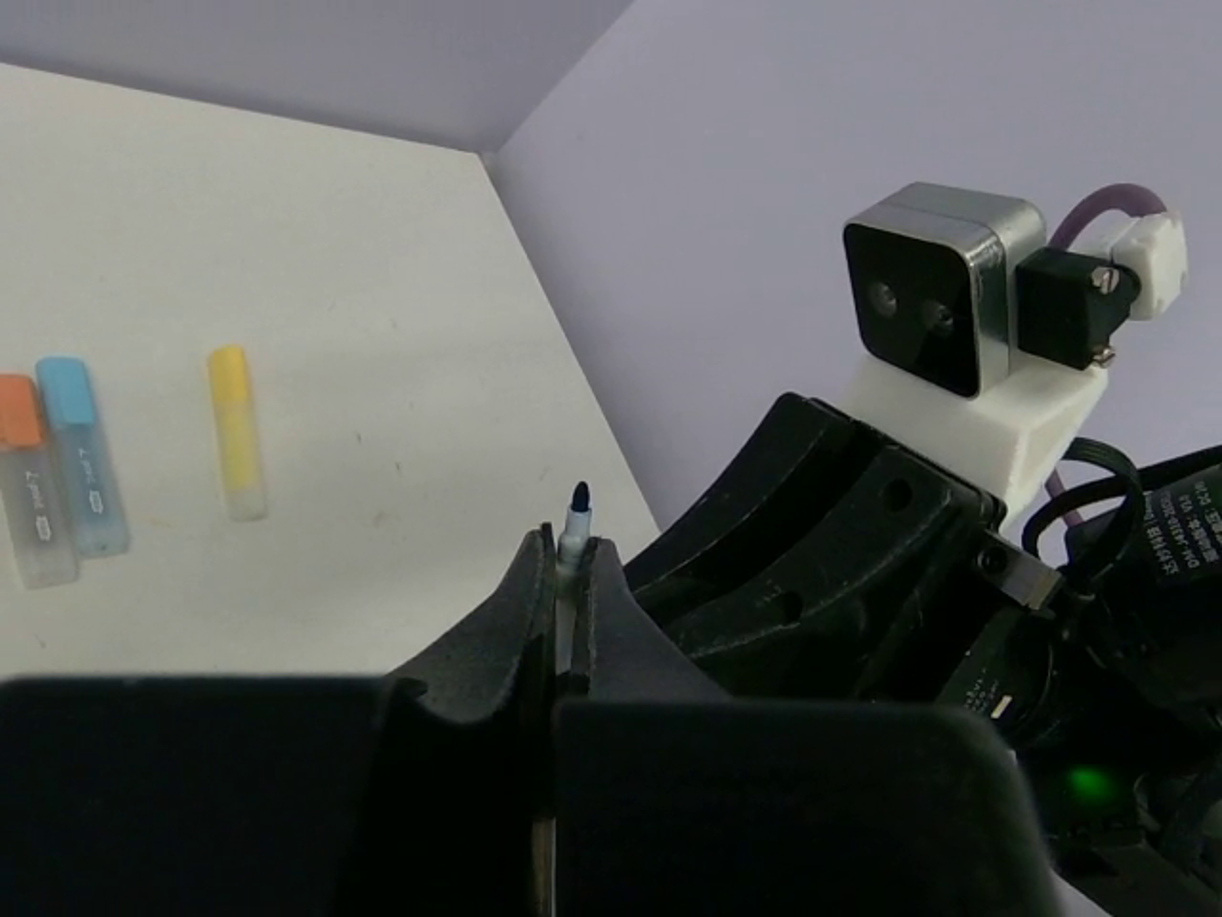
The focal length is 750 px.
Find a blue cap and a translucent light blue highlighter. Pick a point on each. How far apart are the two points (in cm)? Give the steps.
Blue cap: at (65, 386), depth: about 41.6 cm
Translucent light blue highlighter: at (100, 524), depth: about 40.3 cm
Gap in the image plane: about 8.1 cm
Depth gap = 41.6 - 40.3 = 1.3 cm
Total distance = sqrt(gap in the image plane^2 + depth gap^2) = sqrt(8.1^2 + 1.3^2) = 8.2 cm
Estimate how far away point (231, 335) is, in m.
0.52
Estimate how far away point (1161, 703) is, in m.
0.19
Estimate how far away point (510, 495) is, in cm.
64.4
